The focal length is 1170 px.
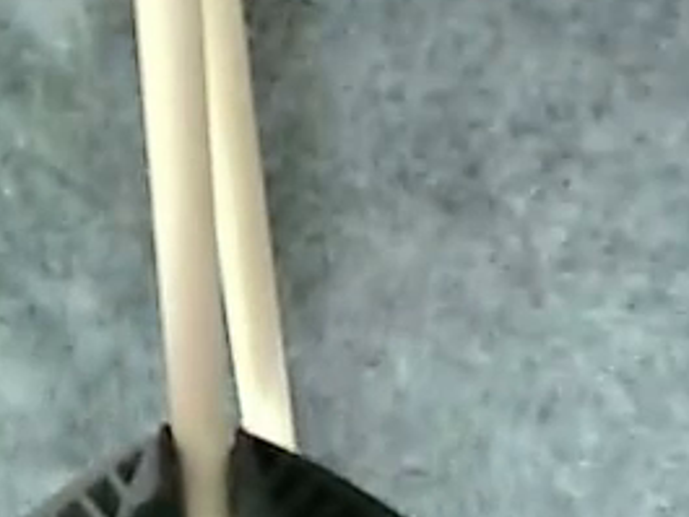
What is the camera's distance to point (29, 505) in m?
0.142

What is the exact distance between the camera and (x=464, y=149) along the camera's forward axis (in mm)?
134

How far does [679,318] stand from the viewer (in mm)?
142

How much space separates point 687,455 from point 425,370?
1.34 inches

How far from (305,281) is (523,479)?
0.123ft

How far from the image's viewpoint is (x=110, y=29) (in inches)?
5.02

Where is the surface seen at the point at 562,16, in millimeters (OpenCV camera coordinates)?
(23, -26, 131)

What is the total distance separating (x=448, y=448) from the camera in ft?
0.475

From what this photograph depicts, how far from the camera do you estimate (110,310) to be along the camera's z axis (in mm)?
136

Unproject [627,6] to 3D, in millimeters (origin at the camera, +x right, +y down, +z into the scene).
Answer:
(30, -27, 131)

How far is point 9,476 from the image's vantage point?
0.141 meters

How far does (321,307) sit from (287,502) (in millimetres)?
26

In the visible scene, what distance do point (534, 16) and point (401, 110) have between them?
0.017m

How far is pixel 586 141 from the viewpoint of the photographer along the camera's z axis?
13.5cm

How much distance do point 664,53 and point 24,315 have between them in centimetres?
7.7

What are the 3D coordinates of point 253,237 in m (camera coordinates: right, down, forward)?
(-0.010, -0.002, 0.135)

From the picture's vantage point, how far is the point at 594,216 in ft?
0.453
